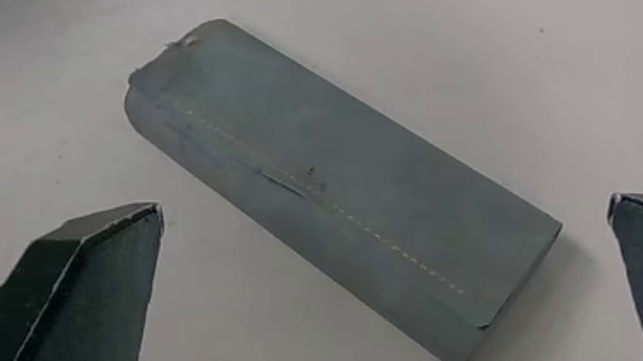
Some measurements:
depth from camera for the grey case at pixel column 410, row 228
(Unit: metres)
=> ~0.213 m
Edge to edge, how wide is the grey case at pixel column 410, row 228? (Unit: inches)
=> ~2.2 in
